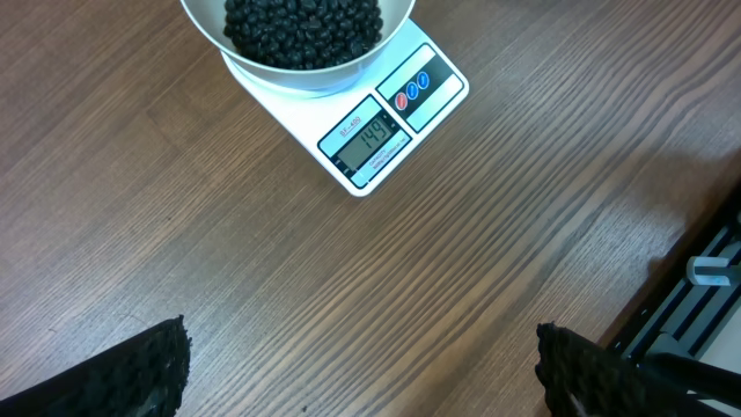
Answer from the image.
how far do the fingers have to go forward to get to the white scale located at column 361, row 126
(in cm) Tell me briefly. It's 26cm.
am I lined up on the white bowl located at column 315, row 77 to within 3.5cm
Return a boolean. False
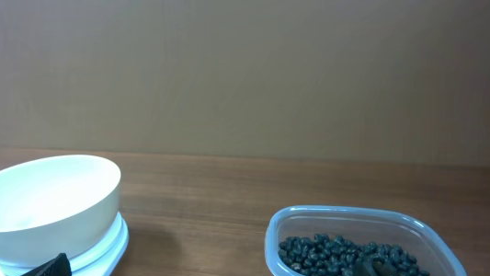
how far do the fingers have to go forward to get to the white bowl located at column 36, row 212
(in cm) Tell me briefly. It's 25cm.
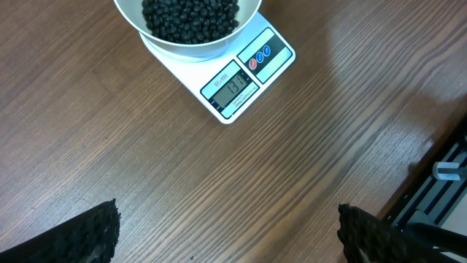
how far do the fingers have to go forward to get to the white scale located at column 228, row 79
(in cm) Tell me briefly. It's 26cm.
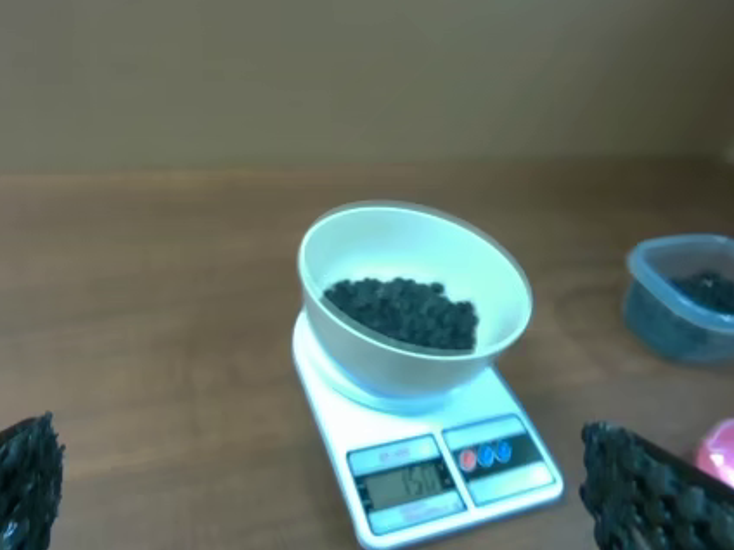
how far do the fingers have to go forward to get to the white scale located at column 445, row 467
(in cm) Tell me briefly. It's 20cm.
